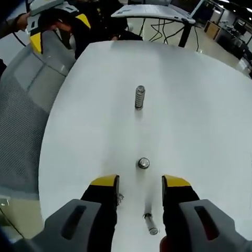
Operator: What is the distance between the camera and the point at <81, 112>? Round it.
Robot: about 23 cm
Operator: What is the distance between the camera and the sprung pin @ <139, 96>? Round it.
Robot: about 18 cm
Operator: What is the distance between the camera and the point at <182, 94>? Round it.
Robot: about 24 cm
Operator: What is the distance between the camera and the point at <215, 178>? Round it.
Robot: about 16 cm
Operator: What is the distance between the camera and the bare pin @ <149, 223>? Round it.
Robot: about 12 cm
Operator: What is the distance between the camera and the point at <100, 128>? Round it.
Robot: about 21 cm
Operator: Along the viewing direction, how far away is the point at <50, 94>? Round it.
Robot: about 30 cm
